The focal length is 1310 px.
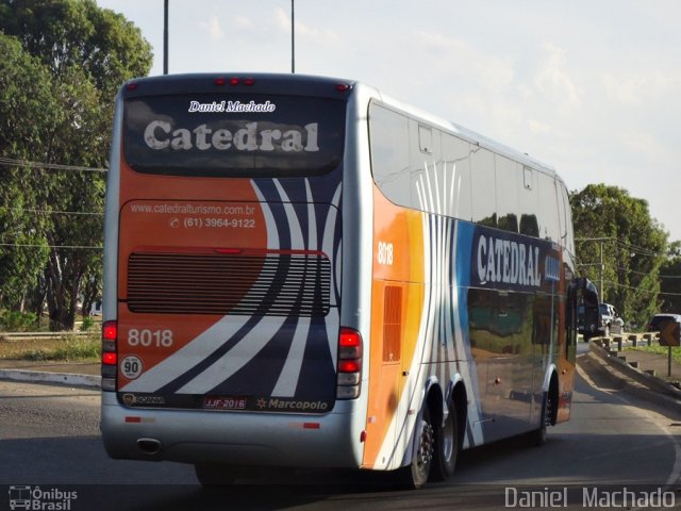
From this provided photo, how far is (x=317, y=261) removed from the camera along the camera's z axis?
10.9 metres

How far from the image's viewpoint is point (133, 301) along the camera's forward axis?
11148 millimetres

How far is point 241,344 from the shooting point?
10930mm

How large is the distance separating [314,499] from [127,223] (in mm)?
3144

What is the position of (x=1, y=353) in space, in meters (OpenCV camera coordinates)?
(-11.04, 3.21, 42.66)

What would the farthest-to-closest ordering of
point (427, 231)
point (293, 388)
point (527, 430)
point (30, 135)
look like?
1. point (30, 135)
2. point (527, 430)
3. point (427, 231)
4. point (293, 388)

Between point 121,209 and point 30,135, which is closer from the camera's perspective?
point 121,209

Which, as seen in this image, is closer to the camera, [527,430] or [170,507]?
[170,507]

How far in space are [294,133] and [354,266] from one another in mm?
1264

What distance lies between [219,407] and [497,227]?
598 centimetres

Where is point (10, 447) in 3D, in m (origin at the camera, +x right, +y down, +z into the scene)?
(-3.99, 2.32, 15.80)

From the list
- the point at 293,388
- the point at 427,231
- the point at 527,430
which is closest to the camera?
the point at 293,388

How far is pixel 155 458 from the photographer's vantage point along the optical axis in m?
11.1

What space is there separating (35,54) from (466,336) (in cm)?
6206

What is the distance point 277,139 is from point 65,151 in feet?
168

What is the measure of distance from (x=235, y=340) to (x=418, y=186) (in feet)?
9.27

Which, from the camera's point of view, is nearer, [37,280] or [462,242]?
[462,242]

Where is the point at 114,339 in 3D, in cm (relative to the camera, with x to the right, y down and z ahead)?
(-192, 71, 1114)

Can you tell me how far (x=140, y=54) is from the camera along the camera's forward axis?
76125 millimetres

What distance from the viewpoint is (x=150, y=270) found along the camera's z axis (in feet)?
36.6

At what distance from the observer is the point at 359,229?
10930mm

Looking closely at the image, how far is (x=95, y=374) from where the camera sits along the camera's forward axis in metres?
30.5

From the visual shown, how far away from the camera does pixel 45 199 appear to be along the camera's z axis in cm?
5956
